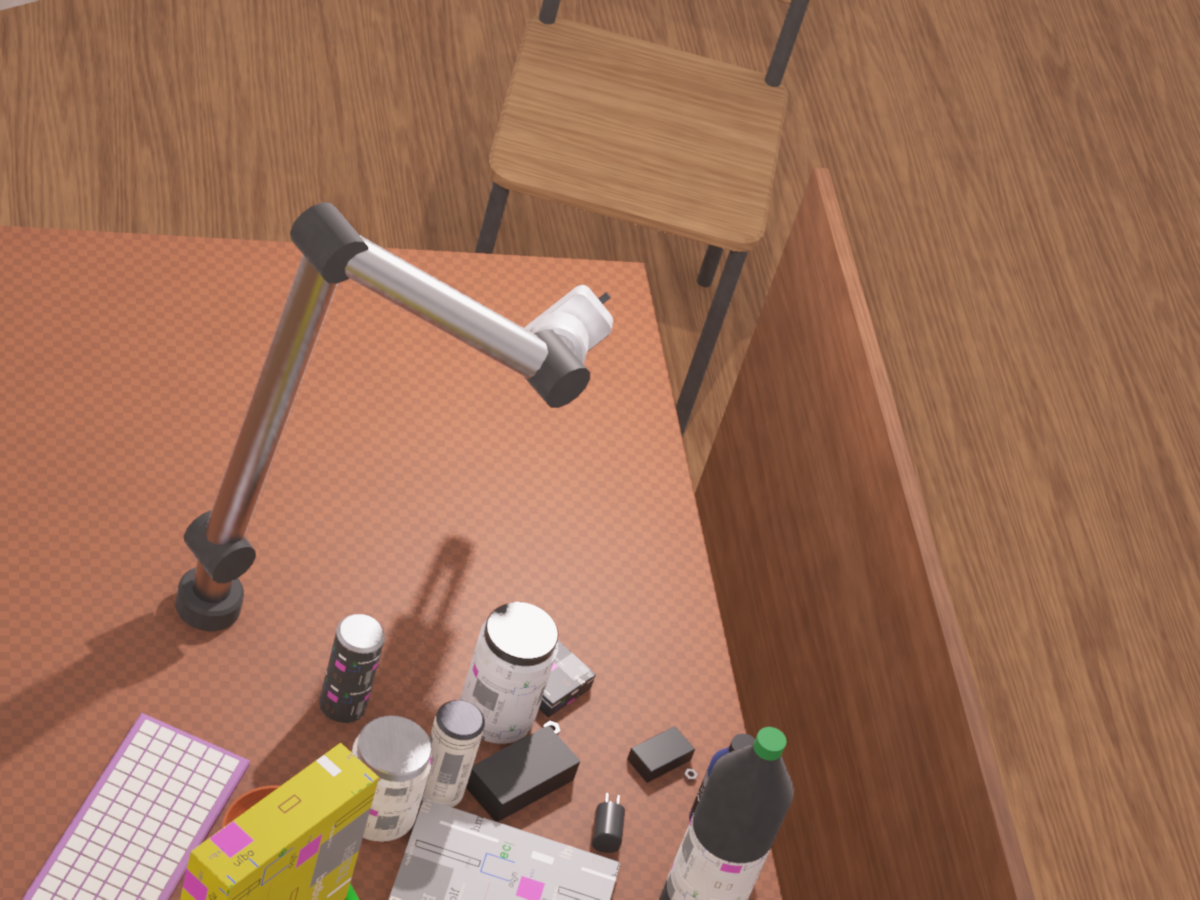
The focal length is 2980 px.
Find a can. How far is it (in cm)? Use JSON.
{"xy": [453, 751], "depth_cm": 315.9}
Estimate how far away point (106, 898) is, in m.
3.051
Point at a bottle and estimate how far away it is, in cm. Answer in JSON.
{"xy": [733, 823], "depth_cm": 303.8}
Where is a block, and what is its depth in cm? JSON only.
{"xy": [522, 773], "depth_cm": 325.2}
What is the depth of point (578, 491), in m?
3.603
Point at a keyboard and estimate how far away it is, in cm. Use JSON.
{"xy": [142, 818], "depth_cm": 312.6}
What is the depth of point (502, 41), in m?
5.492
